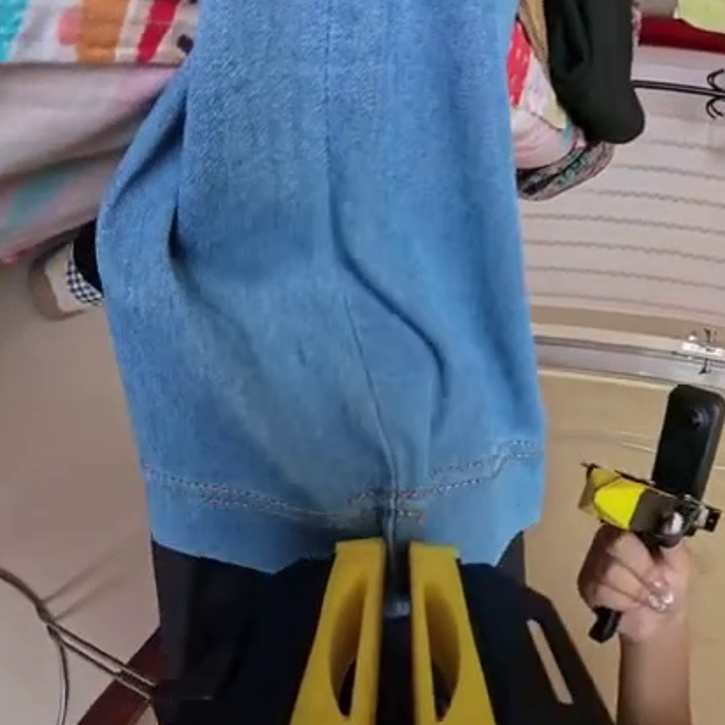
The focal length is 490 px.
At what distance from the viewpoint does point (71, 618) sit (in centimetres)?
69.4

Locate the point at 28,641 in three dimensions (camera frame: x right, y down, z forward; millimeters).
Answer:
(-559, 389, 616)

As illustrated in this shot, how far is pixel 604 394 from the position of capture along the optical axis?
165.6 cm

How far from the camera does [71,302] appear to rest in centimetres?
65.9

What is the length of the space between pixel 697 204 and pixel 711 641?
2.024 meters

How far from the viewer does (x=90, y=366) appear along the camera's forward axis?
2.525 feet

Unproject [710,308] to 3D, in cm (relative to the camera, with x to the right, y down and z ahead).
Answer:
(160.7, -38.8, 208.9)

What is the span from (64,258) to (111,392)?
27.0 cm

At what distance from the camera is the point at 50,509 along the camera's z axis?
27.26 inches

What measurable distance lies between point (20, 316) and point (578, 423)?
4.759ft

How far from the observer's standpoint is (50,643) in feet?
2.128

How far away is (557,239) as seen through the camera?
2.412 meters

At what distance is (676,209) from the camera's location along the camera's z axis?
2.055 metres

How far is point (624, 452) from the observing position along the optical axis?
51.24 inches

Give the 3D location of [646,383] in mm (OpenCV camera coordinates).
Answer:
(1036, 13, 1690)
